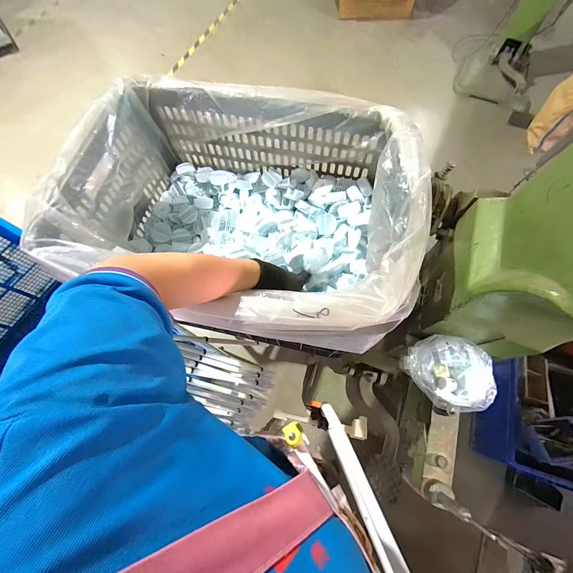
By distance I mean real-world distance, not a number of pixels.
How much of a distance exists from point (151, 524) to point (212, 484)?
0.149ft

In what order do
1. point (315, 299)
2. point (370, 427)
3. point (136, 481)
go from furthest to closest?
point (370, 427) → point (315, 299) → point (136, 481)

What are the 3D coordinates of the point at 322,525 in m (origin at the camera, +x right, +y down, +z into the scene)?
(0.027, 0.177, 0.205)

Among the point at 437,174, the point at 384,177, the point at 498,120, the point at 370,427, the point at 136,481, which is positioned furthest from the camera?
the point at 498,120

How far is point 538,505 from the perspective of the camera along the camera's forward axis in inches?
42.64

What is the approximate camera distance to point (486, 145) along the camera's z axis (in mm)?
1924

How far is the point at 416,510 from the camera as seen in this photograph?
130.0cm

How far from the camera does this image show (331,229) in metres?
0.628

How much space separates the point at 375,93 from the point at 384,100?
3.29 inches

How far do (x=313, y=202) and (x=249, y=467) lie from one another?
563 mm

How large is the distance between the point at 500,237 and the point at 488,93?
8.294 feet

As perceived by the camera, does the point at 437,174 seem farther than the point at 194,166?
No

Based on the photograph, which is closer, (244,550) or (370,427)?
(244,550)

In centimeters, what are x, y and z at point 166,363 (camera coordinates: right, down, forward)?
(-10.4, 6.7, 23.9)

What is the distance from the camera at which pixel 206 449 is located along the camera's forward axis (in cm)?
20.2

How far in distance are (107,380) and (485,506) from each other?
68.64 inches

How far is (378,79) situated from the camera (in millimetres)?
2022

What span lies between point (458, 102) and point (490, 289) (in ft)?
7.870

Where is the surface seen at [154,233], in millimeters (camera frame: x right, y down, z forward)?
(-339, -135, 706)

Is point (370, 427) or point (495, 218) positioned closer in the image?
point (495, 218)

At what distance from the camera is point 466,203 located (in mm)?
486

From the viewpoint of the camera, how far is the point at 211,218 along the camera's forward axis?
28.48 inches

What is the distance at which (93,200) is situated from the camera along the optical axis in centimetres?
53.8
